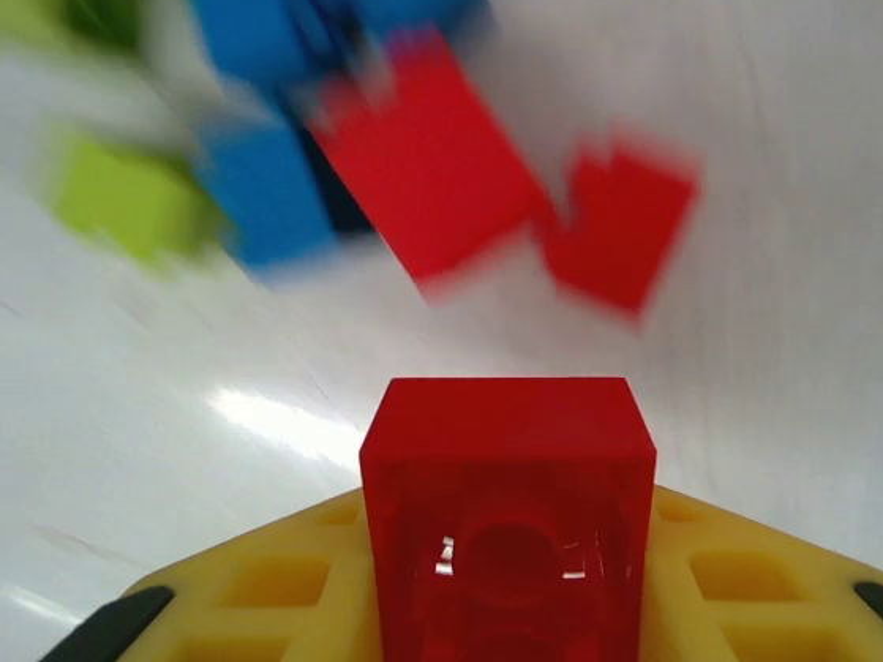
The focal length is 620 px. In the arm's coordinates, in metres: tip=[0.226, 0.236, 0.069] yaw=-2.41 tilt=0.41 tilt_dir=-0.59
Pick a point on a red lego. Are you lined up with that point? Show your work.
Red lego: pixel (509, 490)
Going straight down, the gripper lands at: (508, 518)
Error right in the image ≈ 0.003 m
Error up in the image ≈ 0.016 m
Image right, in the arm's axes = (cos(yaw), sin(yaw)) = (cos(-2.41), sin(-2.41)) = (-0.744, -0.668)
Image up, in the arm's axes = (-sin(yaw), cos(yaw)) = (0.668, -0.744)
Move = error right × image right + error up × image up = 0.003 × (-0.744, -0.668) + 0.016 × (0.668, -0.744) = (0.008, -0.014) m
Target = tip + move = (0.226, 0.236) + (0.008, -0.014) = (0.234, 0.222) m
Length of the move = √(0.008² + (-0.014)²) = 0.016 m
Lined up (within 0.02 m)? 0.016 < 0.02, so yes
